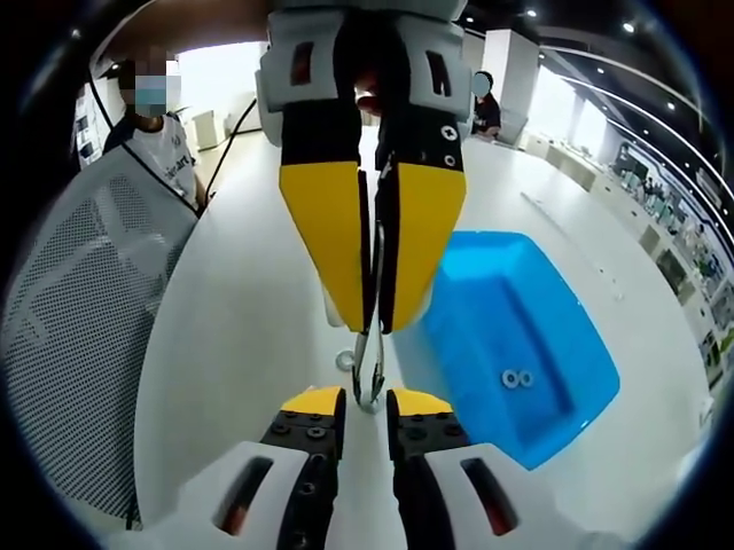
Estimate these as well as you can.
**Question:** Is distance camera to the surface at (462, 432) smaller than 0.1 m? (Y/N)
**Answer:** Y

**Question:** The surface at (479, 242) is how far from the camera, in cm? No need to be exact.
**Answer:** approx. 19 cm

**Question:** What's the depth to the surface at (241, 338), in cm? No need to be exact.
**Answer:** approx. 16 cm

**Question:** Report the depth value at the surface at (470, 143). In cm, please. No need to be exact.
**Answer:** approx. 67 cm

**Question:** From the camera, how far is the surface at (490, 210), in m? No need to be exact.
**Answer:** approx. 0.33 m

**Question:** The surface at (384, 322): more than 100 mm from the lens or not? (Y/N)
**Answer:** N

